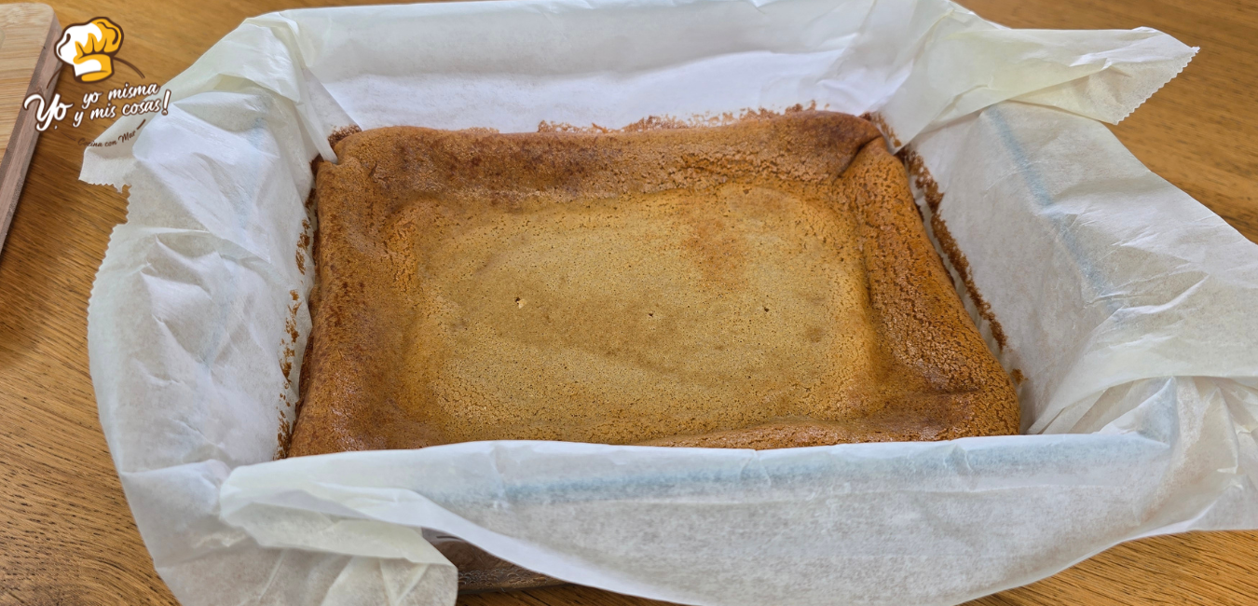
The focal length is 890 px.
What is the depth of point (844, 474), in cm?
25.1
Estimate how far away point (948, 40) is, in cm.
37.7
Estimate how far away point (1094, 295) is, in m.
0.31
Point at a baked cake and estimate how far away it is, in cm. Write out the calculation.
Position in the image: (636, 293)
Edges: (320, 282), (959, 302)
Size in pixels = √((959 − 320)² + (302 − 282)²) = 639 px
Actual size ≈ 27.0 cm
Distance = focal length × actual size ÷ size in pixels = 890 × 27.0 ÷ 639 = 37.6 cm
